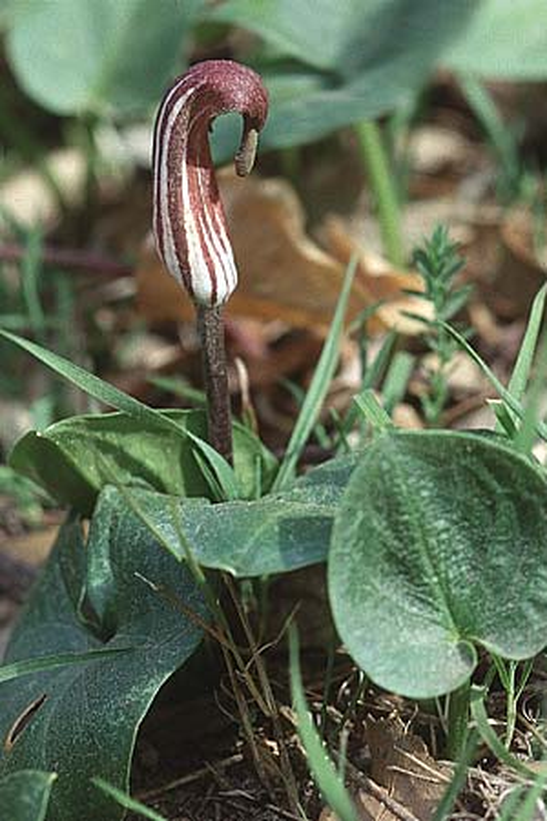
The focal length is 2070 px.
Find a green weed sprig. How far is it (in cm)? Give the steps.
Pixel: (442, 312)
Edges: (434, 426), (440, 227)
Span in the image = sqrt((440 - 434)**2 + (426 - 227)**2) = 199 px
True span ~ 3.9 cm
Distance from the camera = focal length * true span / span in the image = 2070 * 3.9 / 199 = 40.6 cm
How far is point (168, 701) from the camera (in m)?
0.370
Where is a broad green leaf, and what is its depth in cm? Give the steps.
Pixel: (230, 524)
Edges: (90, 531), (332, 519)
Span in the image = sqrt((332 - 90)**2 + (531 - 519)**2) = 242 px
True span ~ 3.8 cm
Distance from the camera = focal length * true span / span in the image = 2070 * 3.8 / 242 = 32.5 cm
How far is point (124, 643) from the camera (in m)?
0.346
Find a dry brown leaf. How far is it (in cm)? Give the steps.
Pixel: (279, 265)
Edges: (144, 250), (418, 283)
Span in the image = sqrt((418 - 144)**2 + (283 - 250)**2) = 276 px
True span ~ 6.7 cm
Distance from the camera = focal length * true span / span in the image = 2070 * 6.7 / 276 = 50.2 cm
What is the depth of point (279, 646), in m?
0.377
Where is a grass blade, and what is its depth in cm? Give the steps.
Pixel: (316, 387)
Edges: (281, 489), (356, 259)
Span in the image = sqrt((356 - 281)**2 + (489 - 259)**2) = 242 px
True span ~ 4.5 cm
Distance from the camera = focal length * true span / span in the image = 2070 * 4.5 / 242 = 38.5 cm
